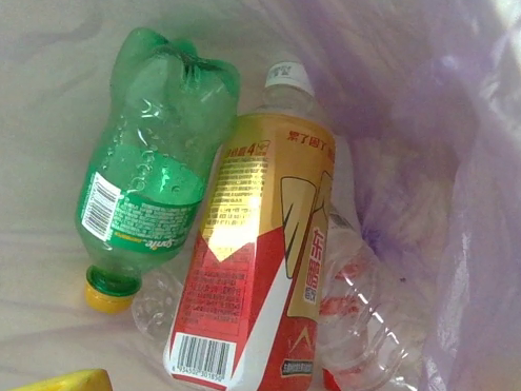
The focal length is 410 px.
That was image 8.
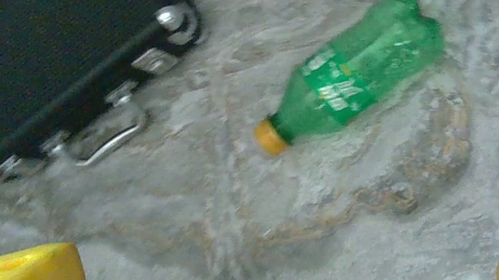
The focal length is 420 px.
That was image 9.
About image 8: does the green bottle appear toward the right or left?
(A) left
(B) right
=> A
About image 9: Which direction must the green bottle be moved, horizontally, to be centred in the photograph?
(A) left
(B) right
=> A
